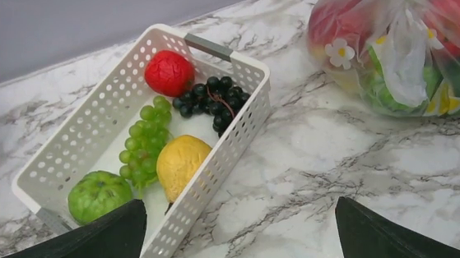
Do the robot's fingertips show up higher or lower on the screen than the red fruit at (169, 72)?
The robot's fingertips are lower in the picture.
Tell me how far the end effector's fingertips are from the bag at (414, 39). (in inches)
The bag at (414, 39) is 10.7 inches away.
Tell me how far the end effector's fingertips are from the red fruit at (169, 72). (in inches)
The red fruit at (169, 72) is 14.0 inches away.
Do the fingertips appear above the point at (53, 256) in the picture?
Yes.
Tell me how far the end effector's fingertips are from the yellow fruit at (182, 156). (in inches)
The yellow fruit at (182, 156) is 9.6 inches away.
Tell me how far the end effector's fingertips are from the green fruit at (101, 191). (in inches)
The green fruit at (101, 191) is 11.5 inches away.
